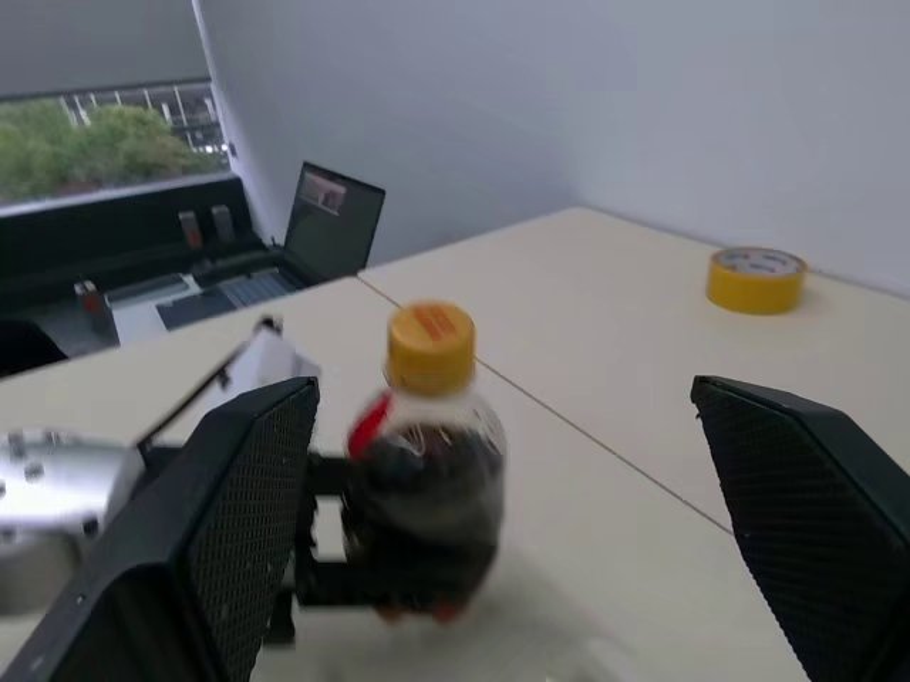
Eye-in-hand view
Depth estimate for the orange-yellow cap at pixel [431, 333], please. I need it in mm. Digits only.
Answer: 189
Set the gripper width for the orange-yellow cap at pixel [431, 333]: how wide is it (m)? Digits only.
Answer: 0.029
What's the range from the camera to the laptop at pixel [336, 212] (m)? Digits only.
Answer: 0.957
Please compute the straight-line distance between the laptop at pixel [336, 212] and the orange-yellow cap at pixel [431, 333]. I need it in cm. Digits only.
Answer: 82.0
